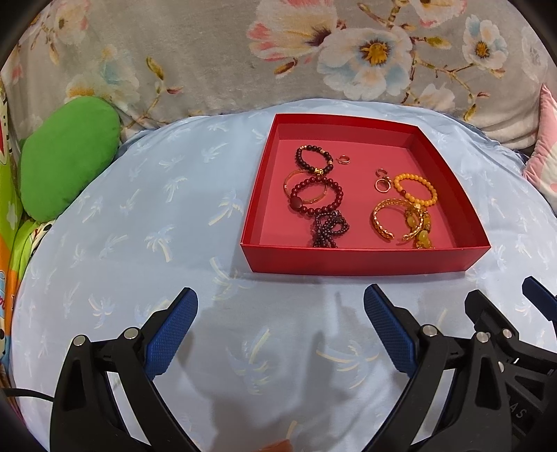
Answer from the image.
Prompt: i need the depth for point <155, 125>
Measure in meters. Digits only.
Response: 0.456

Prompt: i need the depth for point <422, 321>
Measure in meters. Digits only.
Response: 0.145

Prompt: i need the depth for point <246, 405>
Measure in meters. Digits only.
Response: 0.119

